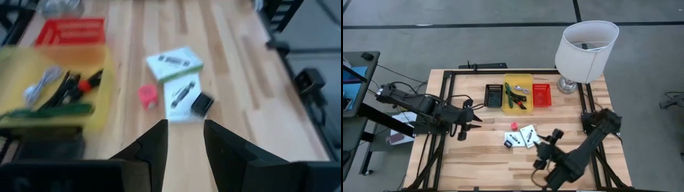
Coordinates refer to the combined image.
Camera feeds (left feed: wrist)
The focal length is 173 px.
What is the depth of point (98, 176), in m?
0.035
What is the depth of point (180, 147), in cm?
33.8
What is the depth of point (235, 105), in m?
0.386
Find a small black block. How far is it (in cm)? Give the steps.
Location: (202, 104)
Endpoints: (196, 114), (207, 95)
Span in pixels = sqrt((207 - 196)^2 + (114 - 95)^2) = 22 px
True span ≈ 4.3 cm
Depth = focal length * true span / span in pixels = 173 * 4.3 / 22 = 33.8 cm
